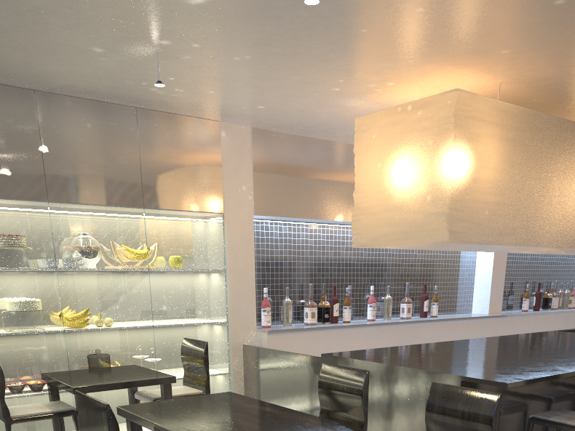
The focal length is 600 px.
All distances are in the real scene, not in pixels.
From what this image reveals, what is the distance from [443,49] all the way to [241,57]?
1.80 ft

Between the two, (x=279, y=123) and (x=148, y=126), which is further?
(x=279, y=123)

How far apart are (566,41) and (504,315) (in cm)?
217

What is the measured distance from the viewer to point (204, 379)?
90.2 inches

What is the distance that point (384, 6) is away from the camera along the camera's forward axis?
164 centimetres

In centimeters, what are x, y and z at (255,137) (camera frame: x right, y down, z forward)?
(-13, -29, 282)

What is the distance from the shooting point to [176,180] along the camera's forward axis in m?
2.58

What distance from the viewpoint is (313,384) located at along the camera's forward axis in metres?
2.28

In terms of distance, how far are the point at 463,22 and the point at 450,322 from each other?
2.01 metres

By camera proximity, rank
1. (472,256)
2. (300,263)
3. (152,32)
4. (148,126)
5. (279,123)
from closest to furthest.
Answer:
(152,32), (148,126), (279,123), (300,263), (472,256)

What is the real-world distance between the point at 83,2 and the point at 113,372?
3.60ft

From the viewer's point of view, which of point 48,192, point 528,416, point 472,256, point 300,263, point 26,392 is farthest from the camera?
point 472,256

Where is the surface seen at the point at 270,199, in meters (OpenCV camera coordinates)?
(-0.07, -0.06, 2.84)

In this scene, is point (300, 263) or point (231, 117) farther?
point (300, 263)

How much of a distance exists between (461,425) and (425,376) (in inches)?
21.9

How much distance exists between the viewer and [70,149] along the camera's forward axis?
7.73ft

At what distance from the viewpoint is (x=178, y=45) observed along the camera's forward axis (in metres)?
1.90

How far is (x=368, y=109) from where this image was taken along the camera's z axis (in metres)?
2.52

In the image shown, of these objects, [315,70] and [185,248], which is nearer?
[315,70]

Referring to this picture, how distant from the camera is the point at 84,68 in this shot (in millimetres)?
2095

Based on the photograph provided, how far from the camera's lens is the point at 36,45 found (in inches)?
75.3

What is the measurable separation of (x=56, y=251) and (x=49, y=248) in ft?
0.07

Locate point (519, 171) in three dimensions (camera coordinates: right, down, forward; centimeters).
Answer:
(77, -14, 220)
